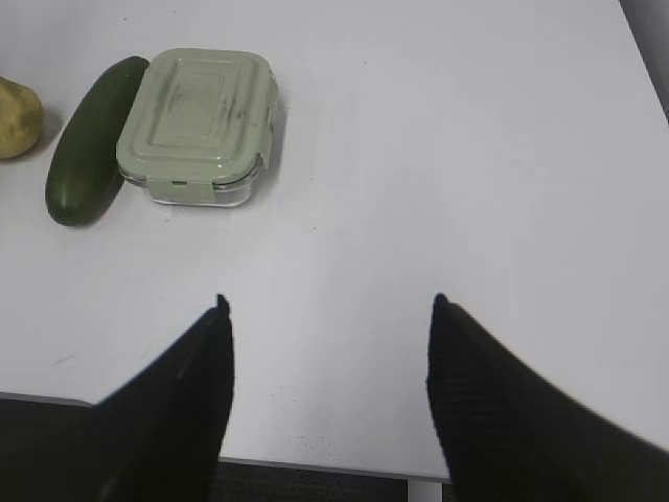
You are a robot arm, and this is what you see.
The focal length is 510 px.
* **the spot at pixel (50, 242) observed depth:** 0.39 m
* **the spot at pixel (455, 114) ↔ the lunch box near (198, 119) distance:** 0.24 m
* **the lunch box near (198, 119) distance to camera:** 0.38 m
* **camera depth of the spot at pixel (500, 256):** 0.40 m
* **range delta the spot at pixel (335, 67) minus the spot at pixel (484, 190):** 0.09 m
